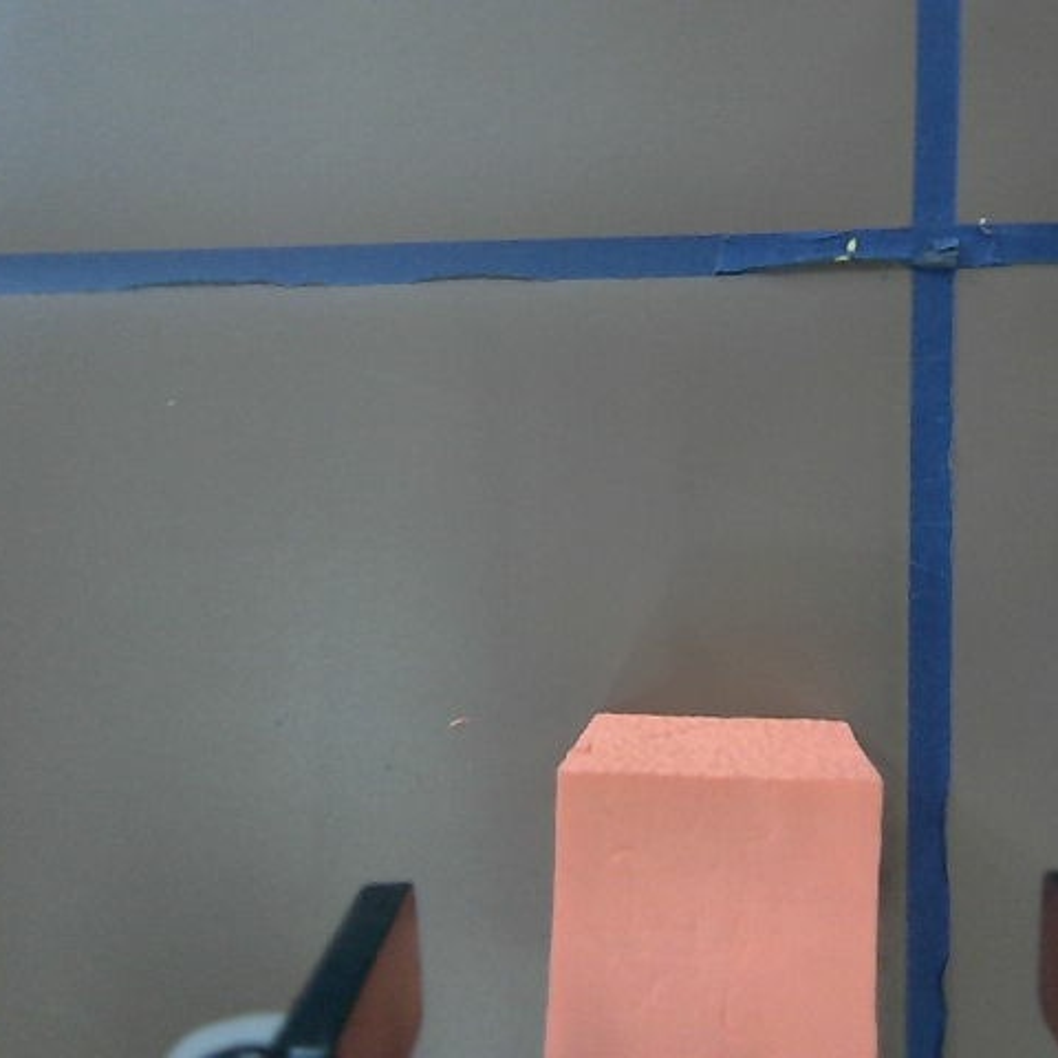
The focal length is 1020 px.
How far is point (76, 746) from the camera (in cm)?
25.2
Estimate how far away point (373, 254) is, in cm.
24.5
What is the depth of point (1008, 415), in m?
0.236
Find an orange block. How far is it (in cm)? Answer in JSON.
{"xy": [717, 854], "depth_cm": 18.3}
